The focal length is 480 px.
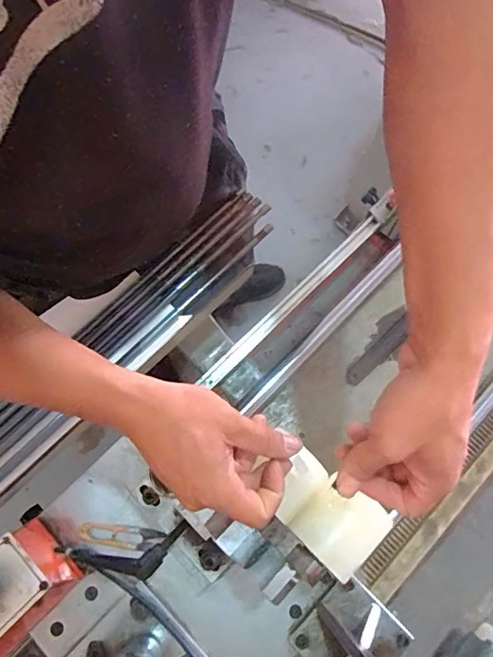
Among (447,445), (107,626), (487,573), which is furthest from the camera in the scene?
(487,573)

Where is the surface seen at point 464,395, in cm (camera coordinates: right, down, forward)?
(14.0, 4.3, 31.1)

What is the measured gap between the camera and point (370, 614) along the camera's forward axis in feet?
1.776

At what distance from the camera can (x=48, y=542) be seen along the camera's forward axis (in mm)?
541

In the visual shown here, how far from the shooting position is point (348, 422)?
700mm

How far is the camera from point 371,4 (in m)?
1.663

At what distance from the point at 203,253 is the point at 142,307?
11.6cm

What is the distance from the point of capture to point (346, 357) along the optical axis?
0.732 m

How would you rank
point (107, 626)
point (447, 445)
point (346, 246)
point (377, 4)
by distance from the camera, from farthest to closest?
point (377, 4), point (346, 246), point (107, 626), point (447, 445)

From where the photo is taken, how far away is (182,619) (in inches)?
21.33

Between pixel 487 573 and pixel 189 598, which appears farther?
pixel 487 573

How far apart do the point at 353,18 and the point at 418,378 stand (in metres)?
1.813

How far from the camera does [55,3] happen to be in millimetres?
224

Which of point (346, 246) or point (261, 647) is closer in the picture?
point (261, 647)

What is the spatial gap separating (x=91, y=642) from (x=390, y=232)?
1.181 m

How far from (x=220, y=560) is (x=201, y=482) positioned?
0.255 meters

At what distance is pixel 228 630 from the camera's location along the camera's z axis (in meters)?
0.547

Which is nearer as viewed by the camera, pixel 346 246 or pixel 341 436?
pixel 341 436

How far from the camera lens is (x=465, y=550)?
1.323 m

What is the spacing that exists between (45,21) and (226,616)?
1.899 ft

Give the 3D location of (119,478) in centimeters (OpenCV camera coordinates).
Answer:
(-15.4, 18.2, 58.5)

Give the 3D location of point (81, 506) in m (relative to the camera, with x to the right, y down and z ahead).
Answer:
(-0.195, 0.211, 0.573)

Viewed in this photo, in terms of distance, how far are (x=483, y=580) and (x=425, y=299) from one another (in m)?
1.292
